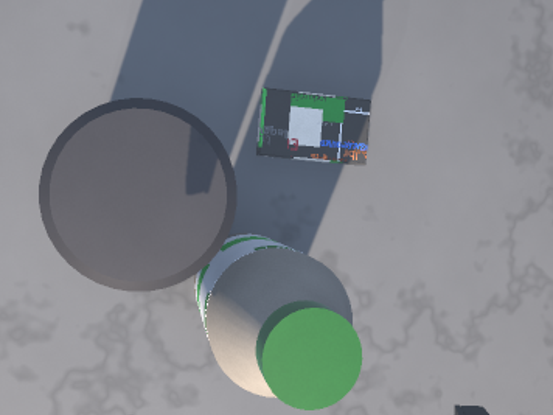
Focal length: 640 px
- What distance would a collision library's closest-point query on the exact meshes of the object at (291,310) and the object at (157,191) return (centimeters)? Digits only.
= 1
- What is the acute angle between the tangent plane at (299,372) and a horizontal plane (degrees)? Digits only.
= 0
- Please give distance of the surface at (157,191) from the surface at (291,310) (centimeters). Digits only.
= 6
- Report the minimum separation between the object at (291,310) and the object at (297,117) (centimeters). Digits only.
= 4
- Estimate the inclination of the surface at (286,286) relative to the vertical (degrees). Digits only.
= 23
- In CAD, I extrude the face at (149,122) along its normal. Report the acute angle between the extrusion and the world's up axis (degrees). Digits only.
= 0
